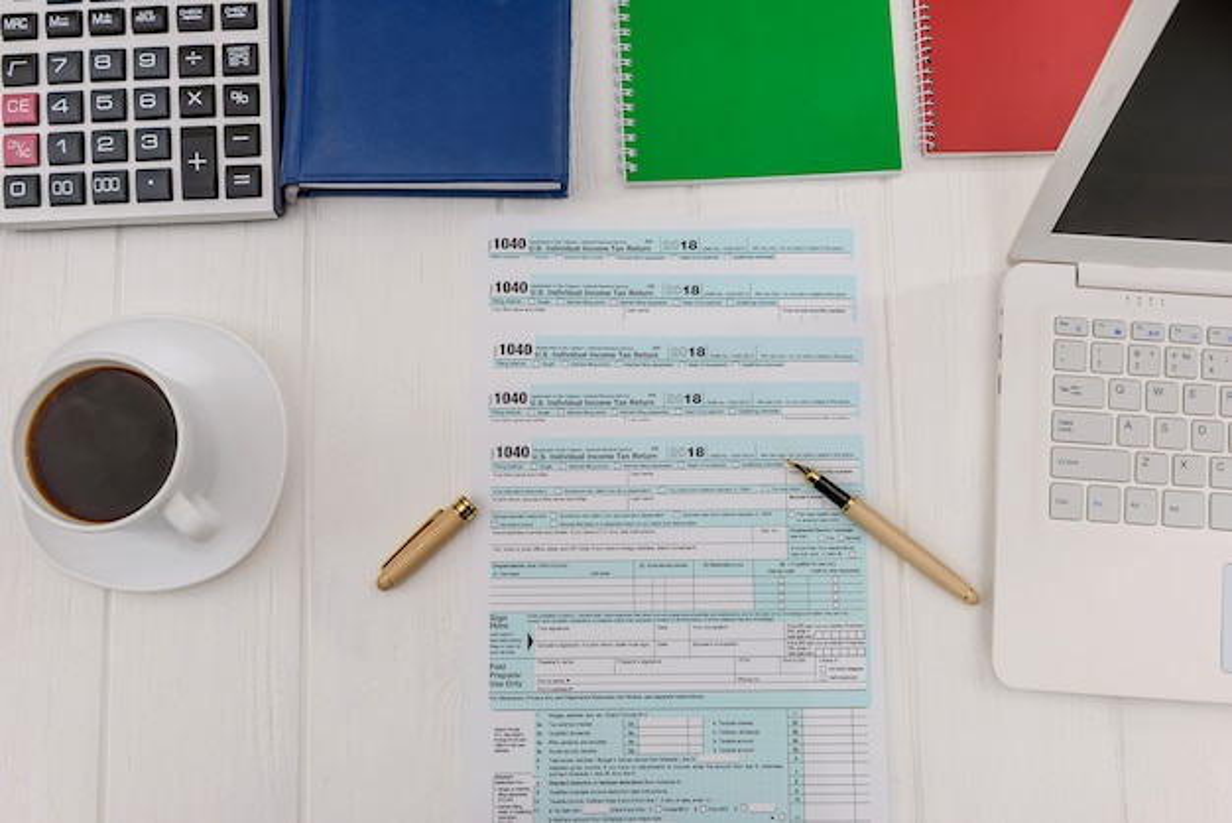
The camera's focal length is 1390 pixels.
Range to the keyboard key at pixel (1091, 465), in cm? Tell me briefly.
Approximately 69.7cm.
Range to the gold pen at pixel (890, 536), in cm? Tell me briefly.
Approximately 70.4cm.
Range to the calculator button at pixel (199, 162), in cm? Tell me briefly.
Approximately 71.1cm.
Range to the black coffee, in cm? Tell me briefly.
Approximately 64.6cm.
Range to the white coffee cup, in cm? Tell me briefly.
Approximately 64.7cm.
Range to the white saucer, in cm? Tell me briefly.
Approximately 69.1cm.
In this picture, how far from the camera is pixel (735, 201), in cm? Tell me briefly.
74.2cm or so.
